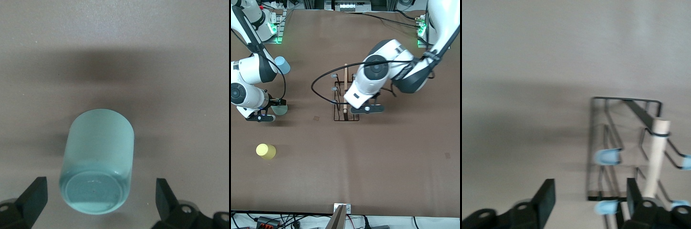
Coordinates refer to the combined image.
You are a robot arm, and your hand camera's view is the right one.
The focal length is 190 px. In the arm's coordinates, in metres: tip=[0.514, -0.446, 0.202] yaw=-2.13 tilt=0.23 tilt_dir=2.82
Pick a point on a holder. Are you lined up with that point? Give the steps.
Holder: at (600, 143)
Spot straight below the gripper: (591, 116)
Offset right in the image ≈ 0.016 m
Offset up in the image ≈ -0.058 m
Image right, in the arm's axes = (cos(yaw), sin(yaw)) = (cos(-2.13), sin(-2.13)) = (-0.531, -0.848)
Image up, in the arm's axes = (-sin(yaw), cos(yaw)) = (0.848, -0.531)
Move = offset right · image right + offset up · image up = 0.016 · (-0.531, -0.848) + (-0.058) · (0.848, -0.531) = (-0.058, 0.017) m
Goal = tip + move = (0.514, -0.446) + (-0.058, 0.017) = (0.456, -0.429) m
Length of the move = √((-0.058)² + 0.017²) = 0.060 m
Lined up (within 0.02 m)? 0.060 ≥ 0.02, so no
